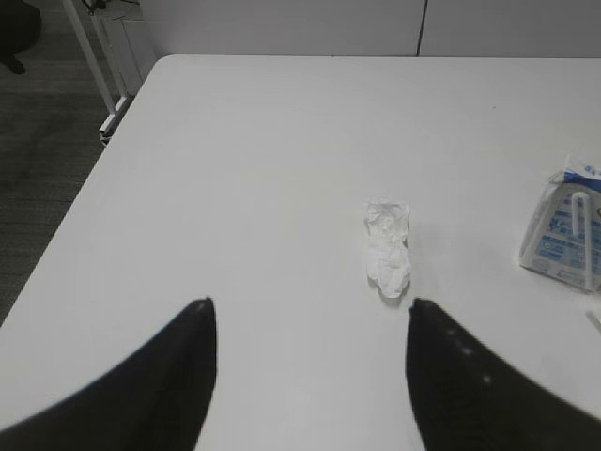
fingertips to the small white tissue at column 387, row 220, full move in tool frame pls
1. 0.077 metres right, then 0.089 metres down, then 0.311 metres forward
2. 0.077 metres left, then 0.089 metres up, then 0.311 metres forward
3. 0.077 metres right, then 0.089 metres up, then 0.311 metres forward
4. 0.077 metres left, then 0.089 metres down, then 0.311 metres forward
1. 0.077 metres right, then 0.089 metres down, then 0.311 metres forward
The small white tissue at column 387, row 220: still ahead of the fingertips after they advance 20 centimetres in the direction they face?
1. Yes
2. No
1. Yes
